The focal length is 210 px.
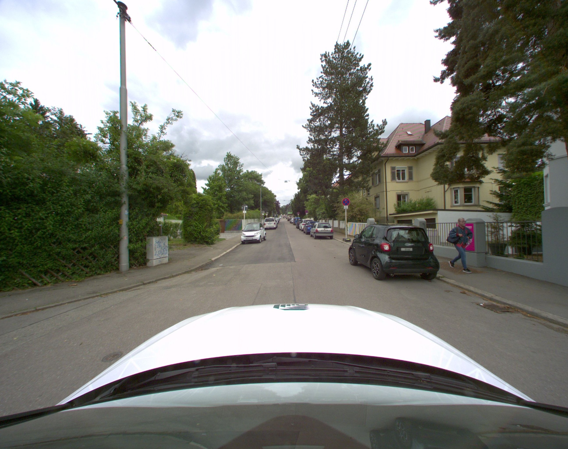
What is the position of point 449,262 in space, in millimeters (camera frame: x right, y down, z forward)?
(5269, 1265, 6930)

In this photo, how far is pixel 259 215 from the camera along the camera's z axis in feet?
154

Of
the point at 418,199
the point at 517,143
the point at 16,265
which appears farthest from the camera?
the point at 418,199

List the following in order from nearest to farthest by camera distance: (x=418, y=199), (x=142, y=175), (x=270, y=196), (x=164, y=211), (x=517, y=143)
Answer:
1. (x=517, y=143)
2. (x=142, y=175)
3. (x=164, y=211)
4. (x=418, y=199)
5. (x=270, y=196)

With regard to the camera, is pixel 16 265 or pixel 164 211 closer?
pixel 16 265

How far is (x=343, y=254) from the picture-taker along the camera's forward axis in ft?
32.4

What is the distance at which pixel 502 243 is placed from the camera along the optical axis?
874cm

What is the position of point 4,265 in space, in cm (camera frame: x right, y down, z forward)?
(-667, 98, 500)

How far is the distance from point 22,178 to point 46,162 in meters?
1.00

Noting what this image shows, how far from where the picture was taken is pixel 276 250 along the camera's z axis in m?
11.4

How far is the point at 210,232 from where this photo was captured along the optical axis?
1474cm

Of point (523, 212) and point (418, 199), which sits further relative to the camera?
point (418, 199)

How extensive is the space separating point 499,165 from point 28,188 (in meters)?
33.0

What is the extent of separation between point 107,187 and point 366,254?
27.5 ft

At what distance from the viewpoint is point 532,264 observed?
5.40m

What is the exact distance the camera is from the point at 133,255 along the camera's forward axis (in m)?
7.69

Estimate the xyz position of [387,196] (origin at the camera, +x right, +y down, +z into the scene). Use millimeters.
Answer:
(11932, -3202, 25349)

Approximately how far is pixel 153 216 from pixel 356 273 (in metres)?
7.70

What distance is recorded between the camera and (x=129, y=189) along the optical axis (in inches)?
286

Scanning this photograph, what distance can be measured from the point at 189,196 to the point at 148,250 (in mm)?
3074

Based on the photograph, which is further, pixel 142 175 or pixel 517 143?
pixel 142 175

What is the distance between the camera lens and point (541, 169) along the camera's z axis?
4418 mm

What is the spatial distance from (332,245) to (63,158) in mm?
12387
